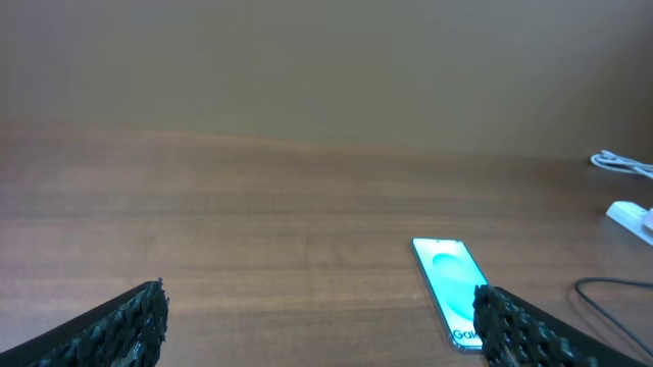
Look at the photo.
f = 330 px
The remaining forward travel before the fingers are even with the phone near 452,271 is 21.9 cm.
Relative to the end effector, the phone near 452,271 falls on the right.
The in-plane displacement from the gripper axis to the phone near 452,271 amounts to 14.1 cm to the right and 17.9 cm down.
